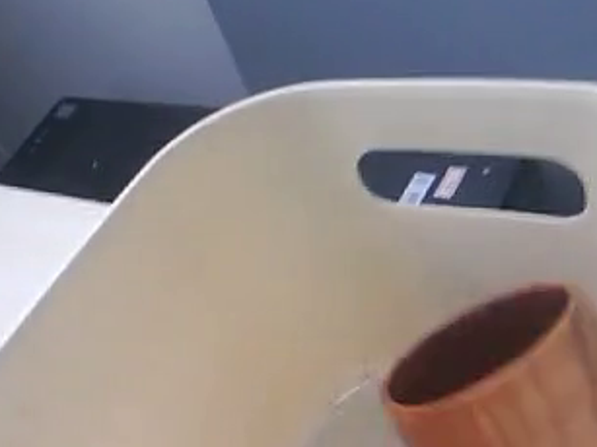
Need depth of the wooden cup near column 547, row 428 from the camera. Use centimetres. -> Maybe 26.6 cm.
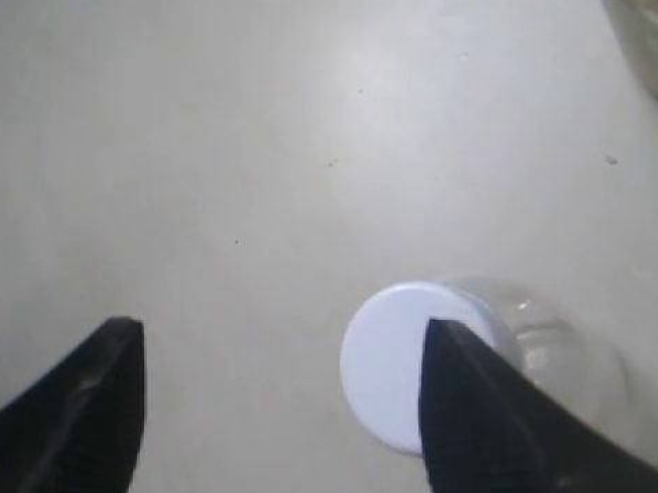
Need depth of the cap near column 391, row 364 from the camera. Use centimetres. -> Maybe 15.9 cm.
